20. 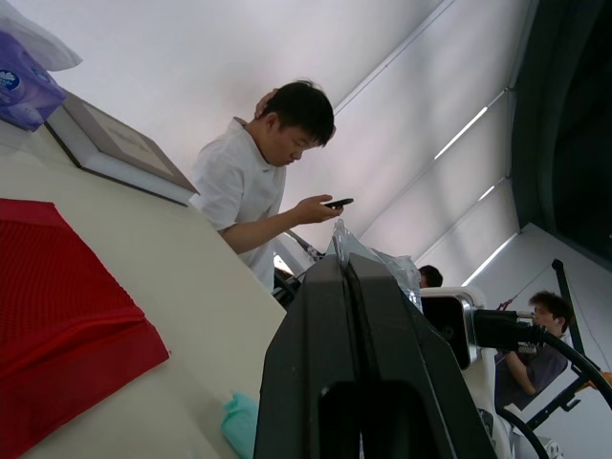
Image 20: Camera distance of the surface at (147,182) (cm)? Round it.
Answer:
63 centimeters
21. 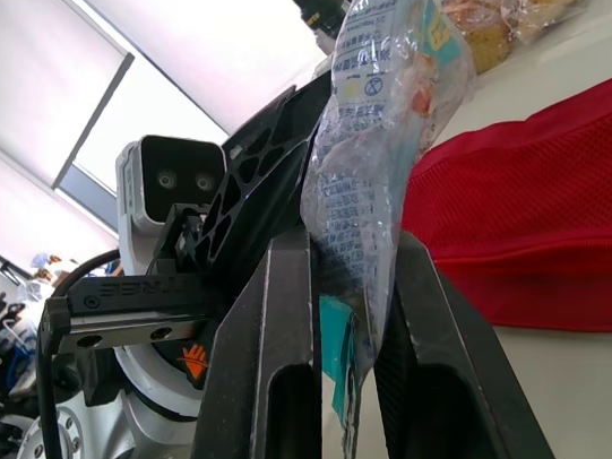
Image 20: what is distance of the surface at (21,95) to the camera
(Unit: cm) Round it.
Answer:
43 centimeters
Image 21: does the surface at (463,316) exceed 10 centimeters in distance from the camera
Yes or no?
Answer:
no
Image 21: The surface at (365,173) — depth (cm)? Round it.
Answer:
7 centimeters
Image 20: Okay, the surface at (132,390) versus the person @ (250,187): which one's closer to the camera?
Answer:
the surface at (132,390)
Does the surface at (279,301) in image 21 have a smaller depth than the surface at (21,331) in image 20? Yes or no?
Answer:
yes
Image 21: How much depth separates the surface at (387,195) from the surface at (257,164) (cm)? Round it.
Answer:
5 centimeters
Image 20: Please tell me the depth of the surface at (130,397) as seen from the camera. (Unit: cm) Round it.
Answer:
26 centimeters
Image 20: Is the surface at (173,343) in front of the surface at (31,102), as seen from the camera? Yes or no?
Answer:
yes
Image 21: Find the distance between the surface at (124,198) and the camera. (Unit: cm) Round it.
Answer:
19 centimeters
